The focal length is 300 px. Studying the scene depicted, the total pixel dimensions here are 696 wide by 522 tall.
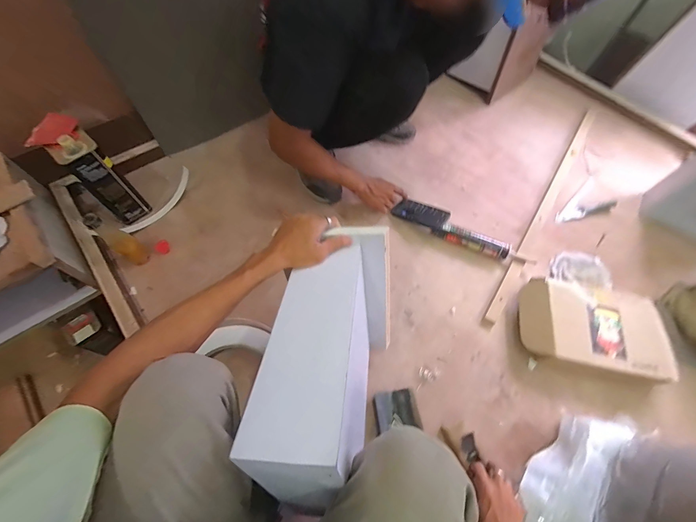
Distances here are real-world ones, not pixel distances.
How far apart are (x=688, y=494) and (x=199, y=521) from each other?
0.704m

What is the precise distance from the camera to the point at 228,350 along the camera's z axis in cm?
74.7

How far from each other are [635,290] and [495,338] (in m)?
0.467

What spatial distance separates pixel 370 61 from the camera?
0.632 m

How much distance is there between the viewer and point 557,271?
34.53 inches

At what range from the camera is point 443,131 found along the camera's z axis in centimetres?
114.5

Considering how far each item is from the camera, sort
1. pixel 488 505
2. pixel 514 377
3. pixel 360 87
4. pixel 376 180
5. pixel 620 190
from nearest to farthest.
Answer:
pixel 488 505
pixel 360 87
pixel 514 377
pixel 376 180
pixel 620 190

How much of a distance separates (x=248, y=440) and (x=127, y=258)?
0.781m

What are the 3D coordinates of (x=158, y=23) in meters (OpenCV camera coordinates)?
(-0.590, -0.741, 0.944)

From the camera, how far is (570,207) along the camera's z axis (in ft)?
3.273

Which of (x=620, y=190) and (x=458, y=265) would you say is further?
(x=620, y=190)

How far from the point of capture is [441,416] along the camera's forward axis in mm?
698

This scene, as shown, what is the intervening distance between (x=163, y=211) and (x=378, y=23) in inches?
31.94

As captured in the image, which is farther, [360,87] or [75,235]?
[75,235]

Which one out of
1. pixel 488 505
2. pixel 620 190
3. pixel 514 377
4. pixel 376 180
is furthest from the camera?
pixel 620 190

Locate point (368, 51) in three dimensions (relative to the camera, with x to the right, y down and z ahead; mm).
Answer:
(42, -427, 616)

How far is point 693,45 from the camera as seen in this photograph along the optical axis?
1014mm

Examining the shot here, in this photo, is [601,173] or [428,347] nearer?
[428,347]

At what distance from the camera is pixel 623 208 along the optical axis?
1.017 meters

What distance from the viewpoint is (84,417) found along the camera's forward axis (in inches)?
10.68

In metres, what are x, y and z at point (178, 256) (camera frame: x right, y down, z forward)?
(-0.507, -0.015, 0.903)

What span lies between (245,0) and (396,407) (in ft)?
4.706

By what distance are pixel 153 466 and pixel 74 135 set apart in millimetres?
924
